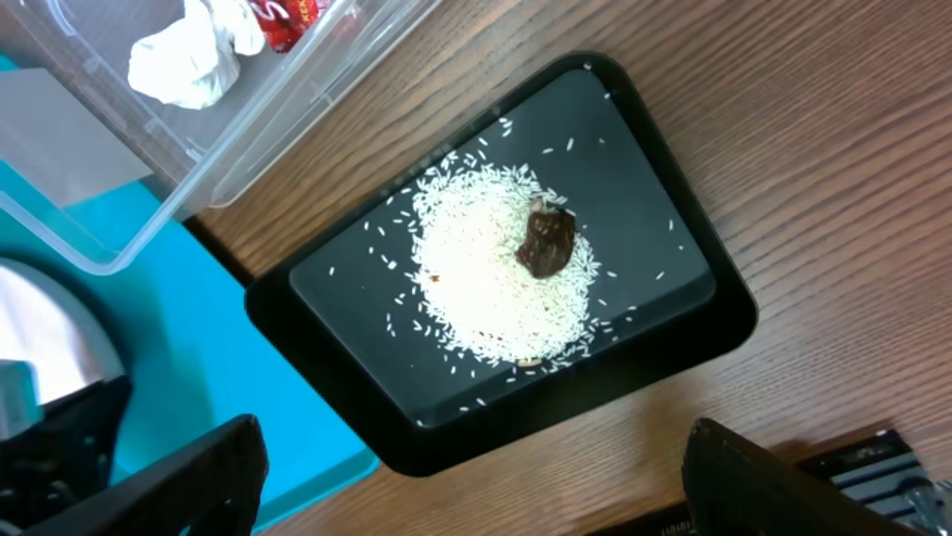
Q: Does the black tray at column 411, row 407 span less than 300 mm in width?
A: Yes.
Q: As the frame is displayed, does the rice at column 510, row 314 sit down or up from the black tray at column 411, row 407?
A: Up.
